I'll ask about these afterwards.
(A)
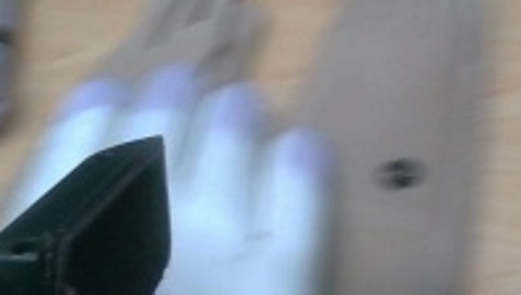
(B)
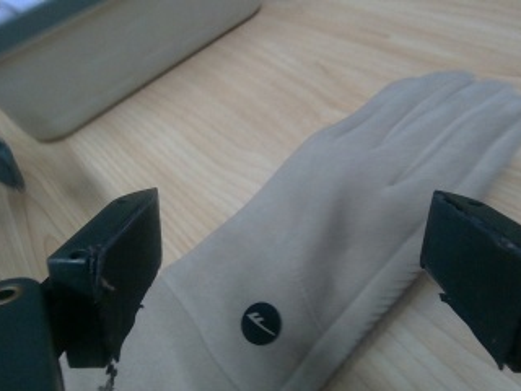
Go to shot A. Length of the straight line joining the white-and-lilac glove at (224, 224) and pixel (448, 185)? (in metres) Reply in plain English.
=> Roughly 0.09 meters in a straight line.
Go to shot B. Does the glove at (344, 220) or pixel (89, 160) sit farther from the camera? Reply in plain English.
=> Probably pixel (89, 160).
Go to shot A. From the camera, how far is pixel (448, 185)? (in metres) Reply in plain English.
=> Roughly 0.22 meters from the viewpoint.
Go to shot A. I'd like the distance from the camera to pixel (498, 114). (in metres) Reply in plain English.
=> Somewhere near 0.25 meters.
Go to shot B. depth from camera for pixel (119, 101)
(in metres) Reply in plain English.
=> Pixel (119, 101) sits about 0.29 meters away.
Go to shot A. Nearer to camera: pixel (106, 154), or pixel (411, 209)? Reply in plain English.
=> pixel (106, 154)
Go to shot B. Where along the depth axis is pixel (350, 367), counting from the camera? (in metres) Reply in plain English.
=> Roughly 0.14 meters from the viewpoint.
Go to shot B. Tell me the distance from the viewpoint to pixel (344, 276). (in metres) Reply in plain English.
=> 0.15 meters or so.
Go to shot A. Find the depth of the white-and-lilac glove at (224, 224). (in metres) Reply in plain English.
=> About 0.19 meters.
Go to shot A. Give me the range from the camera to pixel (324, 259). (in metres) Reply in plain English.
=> Close to 0.21 meters.
